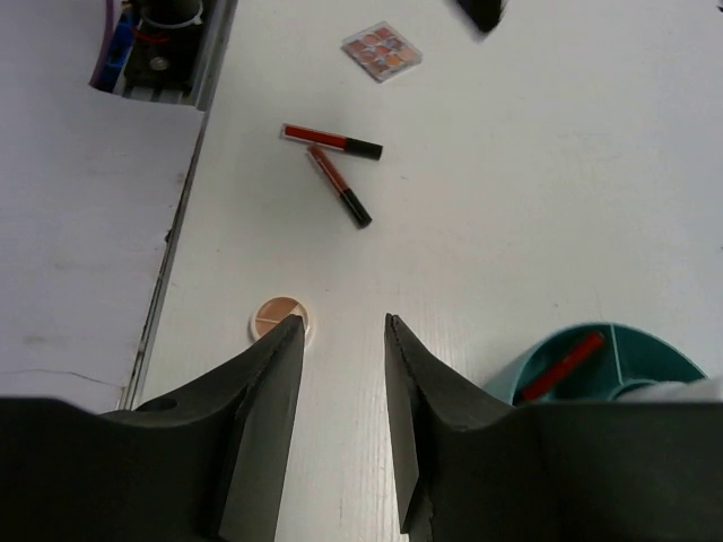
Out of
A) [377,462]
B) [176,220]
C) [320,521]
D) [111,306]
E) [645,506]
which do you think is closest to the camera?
[645,506]

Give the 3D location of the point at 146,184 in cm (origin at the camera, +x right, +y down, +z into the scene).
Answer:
(-20.0, -8.6, 40.8)

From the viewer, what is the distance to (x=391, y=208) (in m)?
0.43

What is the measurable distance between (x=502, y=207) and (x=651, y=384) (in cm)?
24.0

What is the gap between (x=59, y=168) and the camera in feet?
1.34

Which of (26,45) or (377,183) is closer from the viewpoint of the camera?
(377,183)

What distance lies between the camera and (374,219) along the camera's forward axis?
0.42 m

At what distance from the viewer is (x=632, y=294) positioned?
0.41 metres

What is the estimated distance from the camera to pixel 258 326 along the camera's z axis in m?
0.35

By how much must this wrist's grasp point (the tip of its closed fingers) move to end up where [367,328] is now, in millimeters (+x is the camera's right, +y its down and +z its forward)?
(11, 26, 223)

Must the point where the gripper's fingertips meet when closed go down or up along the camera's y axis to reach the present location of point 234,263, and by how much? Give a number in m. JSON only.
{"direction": "up", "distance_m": 0.029}

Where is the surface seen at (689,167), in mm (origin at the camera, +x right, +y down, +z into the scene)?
(365, -122, 486)

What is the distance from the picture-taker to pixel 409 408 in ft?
0.27

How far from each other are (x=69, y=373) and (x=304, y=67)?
386mm

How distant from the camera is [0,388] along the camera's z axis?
322 millimetres

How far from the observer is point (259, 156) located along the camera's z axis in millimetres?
439

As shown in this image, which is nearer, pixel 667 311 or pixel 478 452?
pixel 478 452

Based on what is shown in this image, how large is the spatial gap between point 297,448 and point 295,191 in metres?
0.23

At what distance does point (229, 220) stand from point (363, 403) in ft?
0.66

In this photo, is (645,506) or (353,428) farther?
(353,428)

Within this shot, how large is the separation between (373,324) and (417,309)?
1.62 inches

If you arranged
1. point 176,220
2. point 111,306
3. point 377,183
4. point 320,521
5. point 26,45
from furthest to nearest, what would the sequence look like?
point 26,45
point 377,183
point 176,220
point 111,306
point 320,521

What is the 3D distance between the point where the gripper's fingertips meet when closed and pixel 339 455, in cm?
21.2

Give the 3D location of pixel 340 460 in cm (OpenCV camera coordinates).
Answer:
(-1.6, 13.5, 32.6)

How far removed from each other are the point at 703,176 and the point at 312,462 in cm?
50.7

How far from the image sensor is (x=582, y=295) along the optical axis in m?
0.41

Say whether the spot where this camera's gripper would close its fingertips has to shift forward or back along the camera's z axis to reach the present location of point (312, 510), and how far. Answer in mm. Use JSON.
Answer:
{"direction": "forward", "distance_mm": 160}
